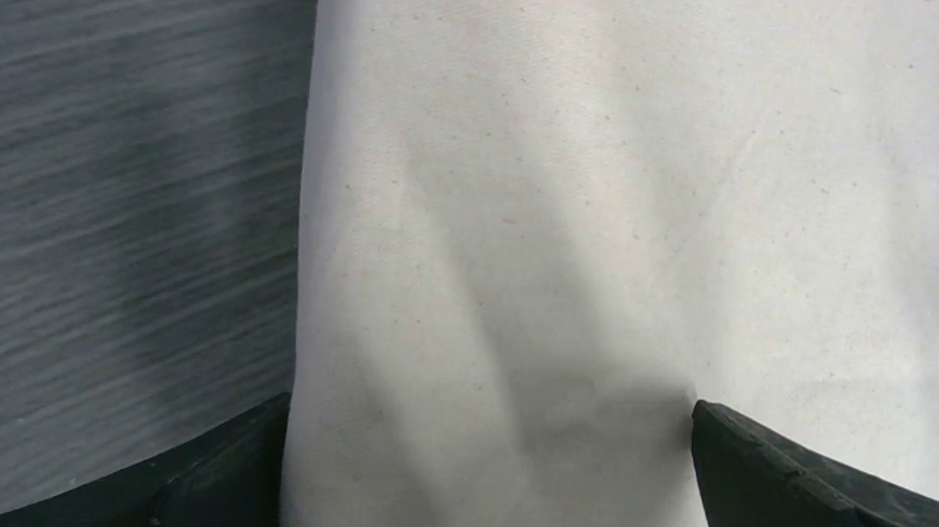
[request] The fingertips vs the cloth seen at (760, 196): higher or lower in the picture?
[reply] The fingertips are lower in the picture.
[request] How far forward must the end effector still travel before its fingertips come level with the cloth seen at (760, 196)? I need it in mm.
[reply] Around 55 mm to go.
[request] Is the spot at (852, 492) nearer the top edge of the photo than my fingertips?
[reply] No.
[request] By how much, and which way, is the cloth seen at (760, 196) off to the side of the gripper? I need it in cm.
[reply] 6.8 cm to the right.
